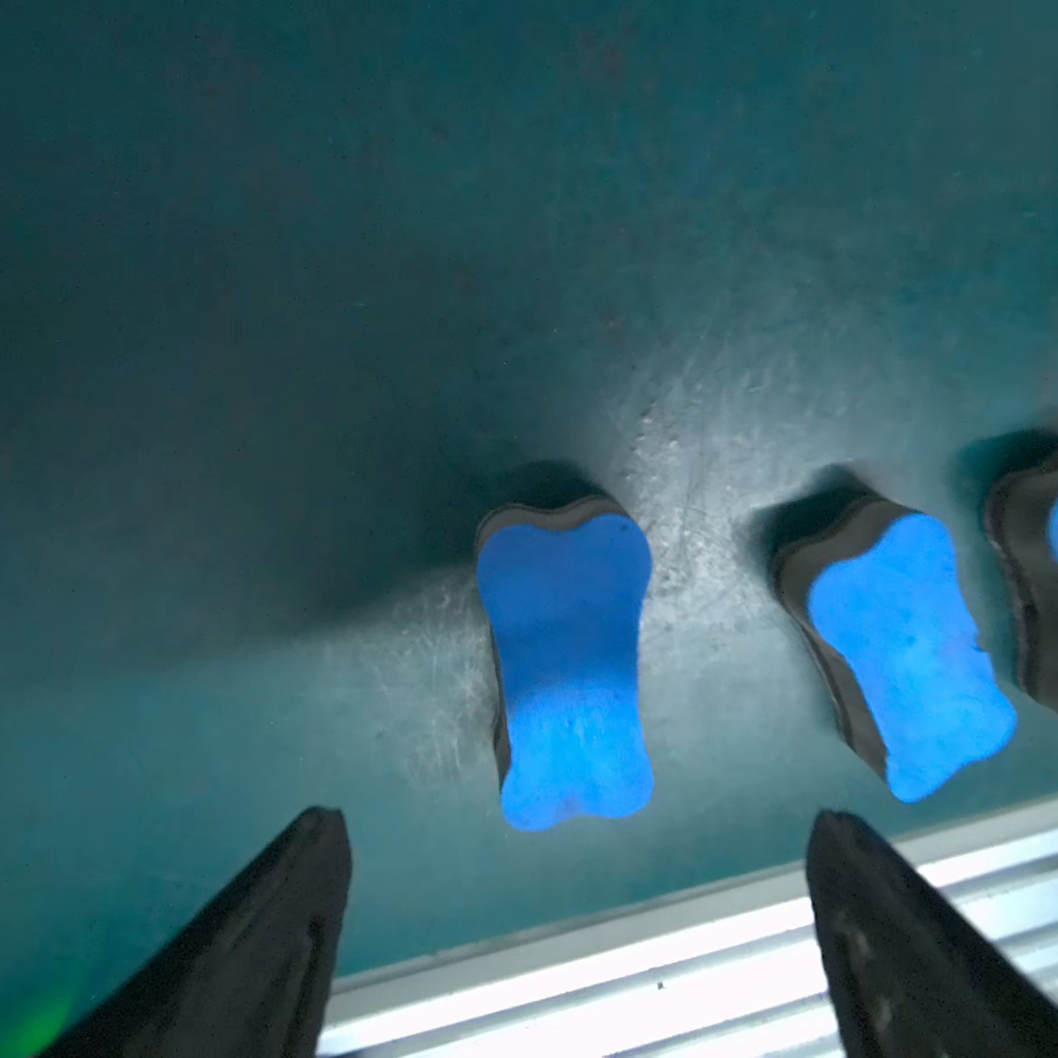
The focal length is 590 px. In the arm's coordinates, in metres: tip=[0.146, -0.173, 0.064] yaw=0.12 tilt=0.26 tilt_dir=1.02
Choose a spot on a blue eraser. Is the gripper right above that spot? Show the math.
Blue eraser: at (569, 661)
Where the gripper would land: (552, 710)
Offset right in the image: about 0.003 m
Offset up in the image: about 0.011 m
Image right, in the arm's axes = (cos(yaw), sin(yaw)) = (cos(0.12), sin(0.12)) = (0.993, 0.120)
Image up, in the arm's axes = (-sin(yaw), cos(yaw)) = (-0.120, 0.993)
Move = offset right * image right + offset up * image up = 0.003 * (0.993, 0.120) + 0.011 * (-0.120, 0.993) = (0.002, 0.011) m
Goal = tip + move = (0.146, -0.173) + (0.002, 0.011) = (0.148, -0.162) m
Length of the move = sqrt(0.002^2 + 0.011^2) = 0.011 m
Lined up (within 0.02 m)? 0.011 < 0.02, so yes
